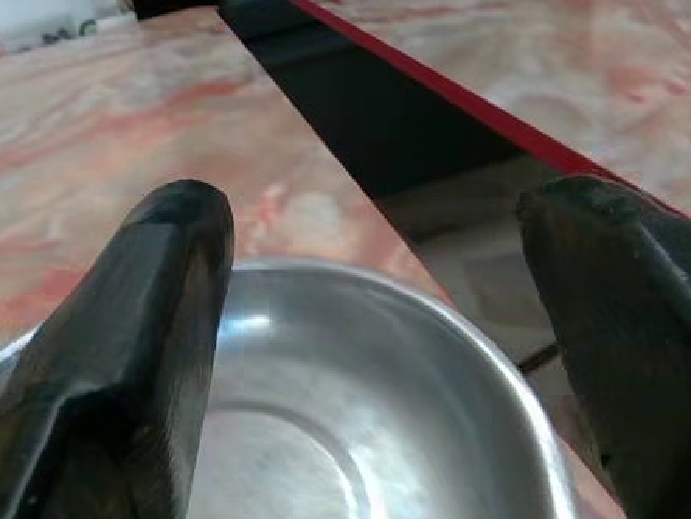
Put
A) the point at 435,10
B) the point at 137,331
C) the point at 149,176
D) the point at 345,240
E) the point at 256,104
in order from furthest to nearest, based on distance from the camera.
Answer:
1. the point at 435,10
2. the point at 256,104
3. the point at 149,176
4. the point at 345,240
5. the point at 137,331

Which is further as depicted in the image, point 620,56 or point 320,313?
point 620,56

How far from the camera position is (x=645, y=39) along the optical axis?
0.45 metres

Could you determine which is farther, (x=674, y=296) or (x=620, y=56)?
(x=620, y=56)

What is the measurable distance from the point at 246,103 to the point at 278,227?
19.6 centimetres

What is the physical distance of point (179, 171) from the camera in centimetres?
39.9

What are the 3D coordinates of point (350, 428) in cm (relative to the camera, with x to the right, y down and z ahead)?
(0.1, 5.5, 21.2)

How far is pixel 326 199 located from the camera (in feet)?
1.13

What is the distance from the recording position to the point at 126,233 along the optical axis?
0.07m

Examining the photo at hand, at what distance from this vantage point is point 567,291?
9.0cm

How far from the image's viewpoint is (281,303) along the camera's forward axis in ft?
0.78

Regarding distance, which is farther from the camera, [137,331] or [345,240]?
[345,240]

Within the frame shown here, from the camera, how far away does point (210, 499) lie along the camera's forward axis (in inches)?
7.80

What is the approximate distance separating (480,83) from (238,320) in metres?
0.28

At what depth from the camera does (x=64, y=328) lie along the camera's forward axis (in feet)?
0.20

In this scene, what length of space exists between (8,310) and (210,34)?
47.1cm

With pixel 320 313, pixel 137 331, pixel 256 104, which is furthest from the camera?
pixel 256 104

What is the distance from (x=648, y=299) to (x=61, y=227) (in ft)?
1.16

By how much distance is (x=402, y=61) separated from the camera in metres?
0.52

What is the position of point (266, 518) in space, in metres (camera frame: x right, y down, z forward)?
(-0.024, 0.077, 0.191)

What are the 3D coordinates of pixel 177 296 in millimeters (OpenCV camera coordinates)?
(-18, 4, 65)

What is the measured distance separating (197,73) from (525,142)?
1.070 ft

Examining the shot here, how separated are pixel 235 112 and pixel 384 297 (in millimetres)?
295
